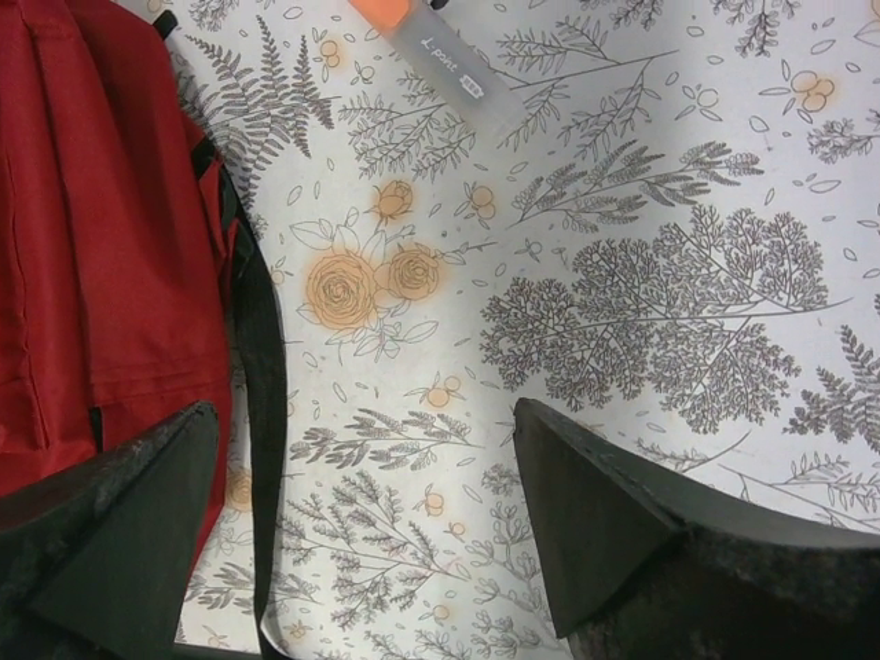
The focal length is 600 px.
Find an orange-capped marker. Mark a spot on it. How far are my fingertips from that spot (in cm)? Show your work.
Where the fingertips would meet: pixel (364, 410), depth ≈ 14.9 cm
Orange-capped marker: pixel (425, 41), depth ≈ 27.7 cm
Ahead = object depth - fingertip depth = 27.7 - 14.9 = 12.8 cm
Right of the fingertips ≈ 2.8 cm
Down from the fingertips ≈ -15.6 cm
Total distance = sqrt(ahead^2 + right^2 + down^2) = sqrt(12.8^2 + 2.8^2 + (-15.6)^2) = 20.4 cm
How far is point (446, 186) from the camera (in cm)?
30.0
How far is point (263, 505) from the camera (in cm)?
36.0
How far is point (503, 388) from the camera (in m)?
0.310
